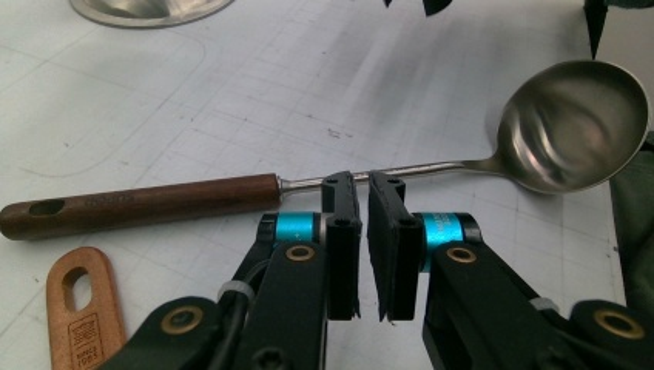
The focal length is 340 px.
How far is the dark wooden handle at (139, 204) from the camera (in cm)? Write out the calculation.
True size ≈ 1.6 cm
Edges: (138, 190), (141, 224)
Size in the image = √((141 − 138)² + (224 − 190)²) = 34 px
Distance from the camera = focal length × true size ÷ size in the image = 340 × 1.6 ÷ 34 = 16.0 cm
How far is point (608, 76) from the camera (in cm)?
16.1
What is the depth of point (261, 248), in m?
0.075
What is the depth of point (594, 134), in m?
0.164
